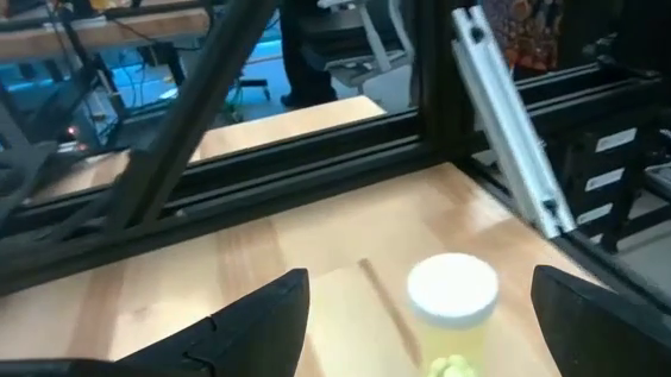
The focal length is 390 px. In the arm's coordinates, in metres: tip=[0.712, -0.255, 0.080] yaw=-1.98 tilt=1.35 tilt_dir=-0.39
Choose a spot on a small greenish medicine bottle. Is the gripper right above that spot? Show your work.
Small greenish medicine bottle: pixel (452, 327)
Where the gripper would land: (421, 298)
Gap right in the image ≈ 0.008 m
Gap up in the image ≈ -0.006 m
Image right, in the arm's axes = (cos(yaw), sin(yaw)) = (cos(-1.98), sin(-1.98)) = (-0.398, -0.917)
Image up, in the arm's axes = (-sin(yaw), cos(yaw)) = (0.917, -0.398)
Move = gap right · image right + gap up · image up = 0.008 · (-0.398, -0.917) + (-0.006) · (0.917, -0.398) = (-0.009, -0.005) m
Target = tip + move = (0.712, -0.255) + (-0.009, -0.005) = (0.703, -0.260) m
Distance to move = √((-0.009)² + (-0.005)²) = 0.010 m
Lined up (within 0.02 m)? 0.010 < 0.02, so yes
